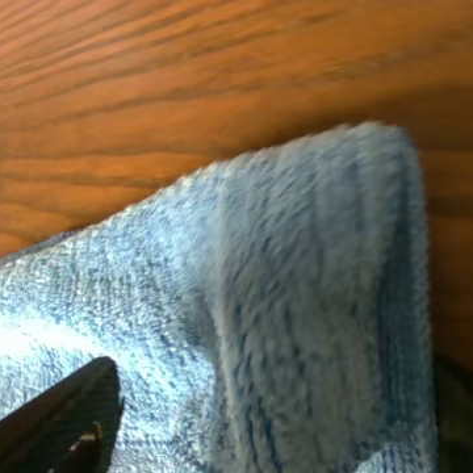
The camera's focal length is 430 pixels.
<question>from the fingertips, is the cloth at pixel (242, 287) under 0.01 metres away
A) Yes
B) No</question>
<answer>B) No</answer>
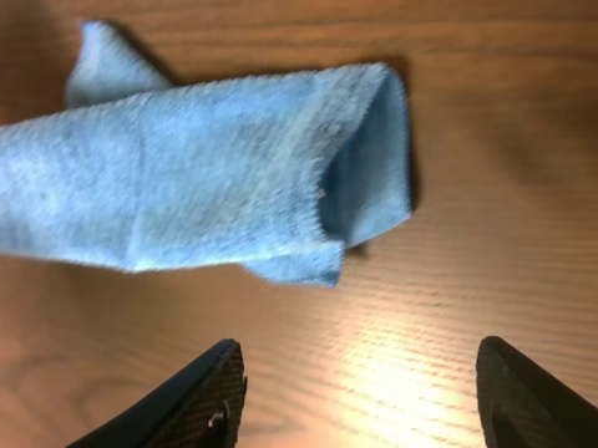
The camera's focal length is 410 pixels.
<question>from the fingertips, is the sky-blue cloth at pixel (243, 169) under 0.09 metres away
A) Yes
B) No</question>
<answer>B) No</answer>
